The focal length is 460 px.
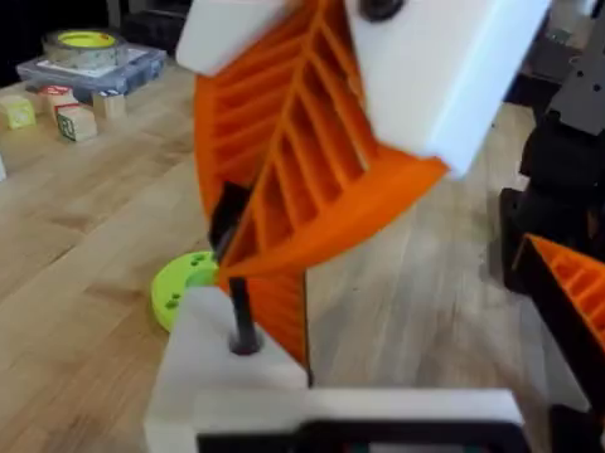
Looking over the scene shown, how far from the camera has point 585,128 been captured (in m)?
0.42

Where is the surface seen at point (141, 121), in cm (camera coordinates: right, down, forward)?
(-21.8, -14.3, 62.8)

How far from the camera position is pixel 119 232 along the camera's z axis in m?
0.43

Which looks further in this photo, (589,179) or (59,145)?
(59,145)

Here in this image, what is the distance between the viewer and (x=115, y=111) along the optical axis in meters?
0.62

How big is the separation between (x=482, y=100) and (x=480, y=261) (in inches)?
15.65

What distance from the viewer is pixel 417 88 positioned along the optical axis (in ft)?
0.34

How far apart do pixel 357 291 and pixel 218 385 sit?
1.025 ft

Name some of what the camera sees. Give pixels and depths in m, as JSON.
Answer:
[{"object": "screw", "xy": [240, 296], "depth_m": 0.119}, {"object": "tape roll", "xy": [83, 47], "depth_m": 0.656}, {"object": "white holder block", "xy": [216, 370], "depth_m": 0.109}]

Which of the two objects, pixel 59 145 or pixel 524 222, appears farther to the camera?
pixel 59 145

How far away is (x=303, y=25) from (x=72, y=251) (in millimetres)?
346

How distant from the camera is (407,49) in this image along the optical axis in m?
0.11

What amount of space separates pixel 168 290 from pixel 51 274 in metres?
0.10

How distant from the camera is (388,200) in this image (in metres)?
0.11

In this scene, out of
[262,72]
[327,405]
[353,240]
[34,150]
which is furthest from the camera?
[34,150]

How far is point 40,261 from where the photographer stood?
0.39 meters

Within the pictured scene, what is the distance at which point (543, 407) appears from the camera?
0.33 metres

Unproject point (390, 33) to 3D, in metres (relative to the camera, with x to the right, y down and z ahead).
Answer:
(0.021, -0.046, 0.109)
